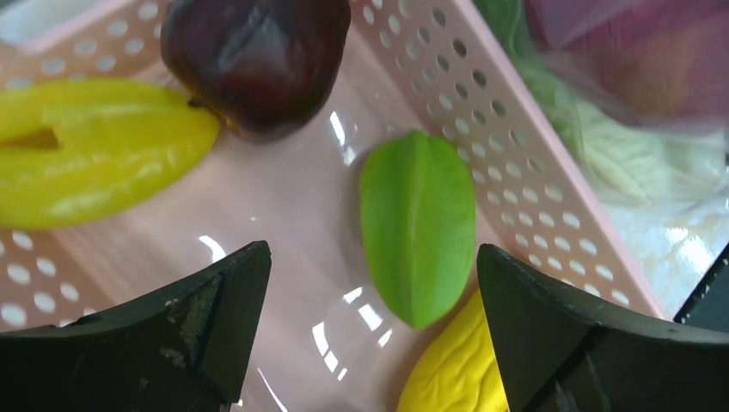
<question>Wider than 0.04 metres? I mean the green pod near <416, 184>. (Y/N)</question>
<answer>Y</answer>
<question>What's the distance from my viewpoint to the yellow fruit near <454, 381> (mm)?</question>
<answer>It's 184 millimetres away.</answer>
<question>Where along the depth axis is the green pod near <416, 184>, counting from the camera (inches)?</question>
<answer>6.6 inches, roughly.</answer>
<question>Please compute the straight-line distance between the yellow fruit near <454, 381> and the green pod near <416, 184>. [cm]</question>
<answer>Somewhere around 10.1 centimetres.</answer>
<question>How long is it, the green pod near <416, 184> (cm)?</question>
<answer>around 9.6 centimetres</answer>
